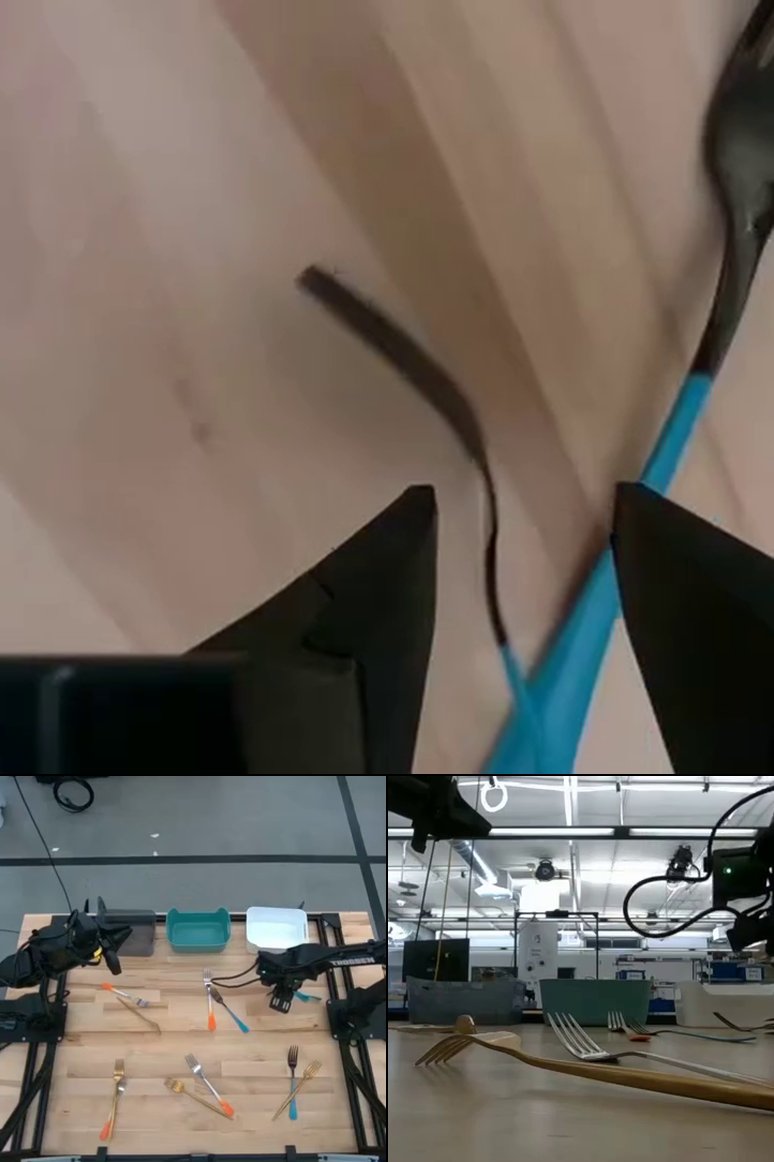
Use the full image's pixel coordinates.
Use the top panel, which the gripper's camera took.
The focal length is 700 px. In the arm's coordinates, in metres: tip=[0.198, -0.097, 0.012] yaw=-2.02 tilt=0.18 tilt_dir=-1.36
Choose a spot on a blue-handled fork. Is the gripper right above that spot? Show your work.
Blue-handled fork: pixel (737, 236)
Where the gripper would land: (506, 456)
Error right in the image ~ 0.041 m
Error up in the image ~ 0.041 m
Image right, in the arm's axes = (cos(yaw), sin(yaw)) = (cos(-2.02), sin(-2.02)) = (-0.434, -0.901)
Image up, in the arm's axes = (-sin(yaw), cos(yaw)) = (0.901, -0.434)
Move = error right * image right + error up * image up = 0.041 * (-0.434, -0.901) + 0.041 * (0.901, -0.434) = (0.019, -0.055) m
Target = tip + move = (0.198, -0.097) + (0.019, -0.055) = (0.217, -0.152) m
Length of the move = sqrt(0.019**2 + (-0.055)**2) = 0.058 m
Lined up (within 0.02 m)? 0.058 >= 0.02, so no
